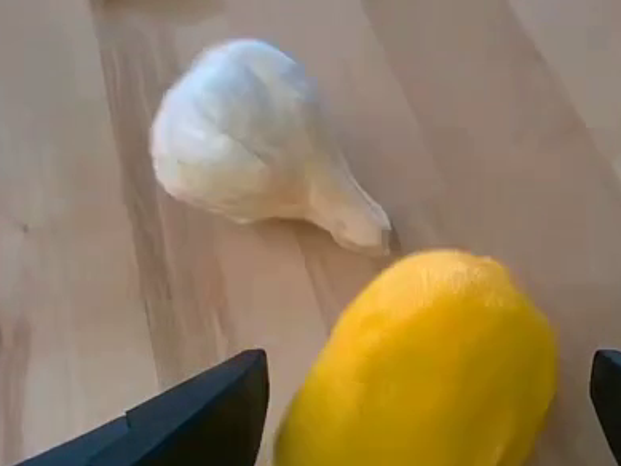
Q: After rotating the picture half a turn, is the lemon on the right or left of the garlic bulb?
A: left
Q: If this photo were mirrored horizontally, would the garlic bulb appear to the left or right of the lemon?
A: right
